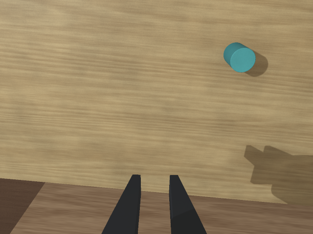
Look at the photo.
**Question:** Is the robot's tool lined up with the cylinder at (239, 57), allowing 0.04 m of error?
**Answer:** No

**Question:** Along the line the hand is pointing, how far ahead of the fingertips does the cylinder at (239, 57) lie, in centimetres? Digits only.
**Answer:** 10.7

